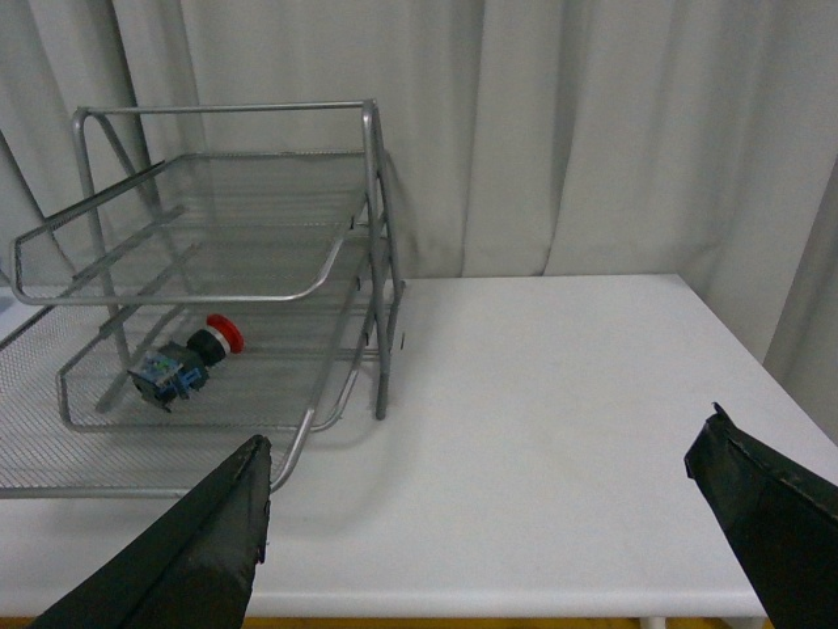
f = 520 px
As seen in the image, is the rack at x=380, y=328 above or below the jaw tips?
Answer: above
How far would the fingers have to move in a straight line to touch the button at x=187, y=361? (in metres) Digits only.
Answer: 0.335
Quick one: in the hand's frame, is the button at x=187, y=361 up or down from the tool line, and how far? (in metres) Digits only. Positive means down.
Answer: 0.148
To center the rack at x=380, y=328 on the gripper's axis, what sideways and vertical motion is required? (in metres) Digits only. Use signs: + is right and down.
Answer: [-0.047, 0.187]
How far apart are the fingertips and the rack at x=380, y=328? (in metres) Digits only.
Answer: 0.402
